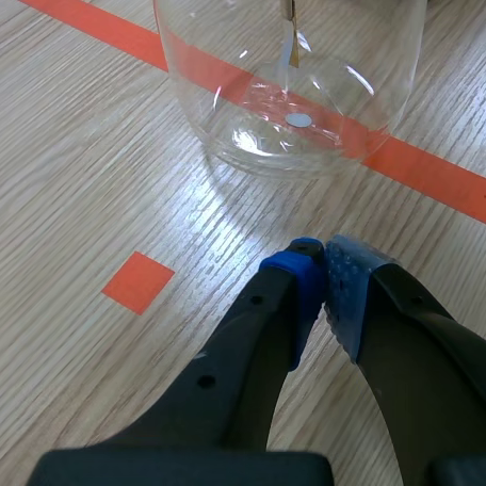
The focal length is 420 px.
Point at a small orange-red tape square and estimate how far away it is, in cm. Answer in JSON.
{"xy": [142, 277], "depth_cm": 15.8}
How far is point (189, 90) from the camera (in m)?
0.204
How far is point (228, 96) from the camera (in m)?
0.200
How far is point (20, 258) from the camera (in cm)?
16.7
